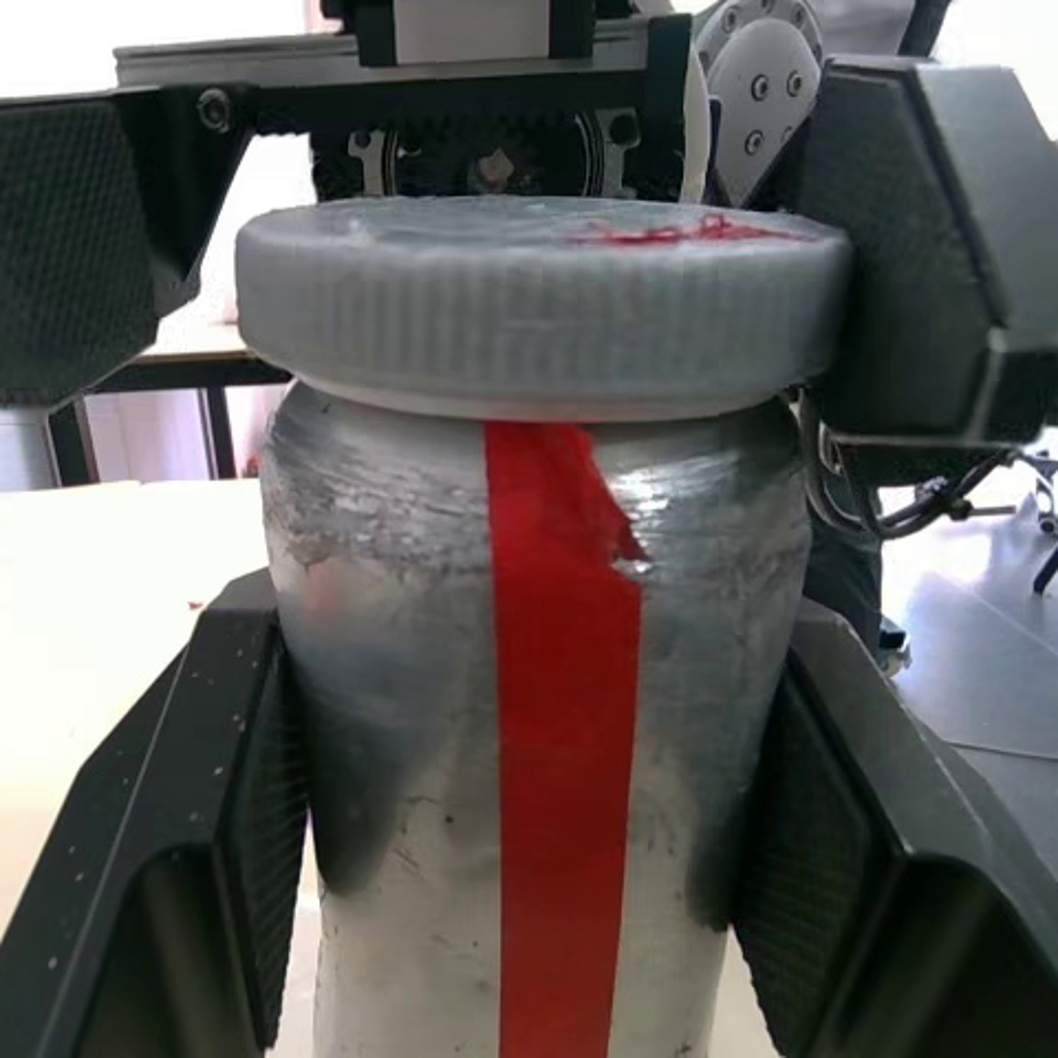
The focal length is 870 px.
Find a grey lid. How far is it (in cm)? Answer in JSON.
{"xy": [556, 309], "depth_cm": 5.4}
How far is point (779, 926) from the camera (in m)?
0.07
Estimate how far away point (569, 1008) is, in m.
0.07
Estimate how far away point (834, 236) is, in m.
0.06
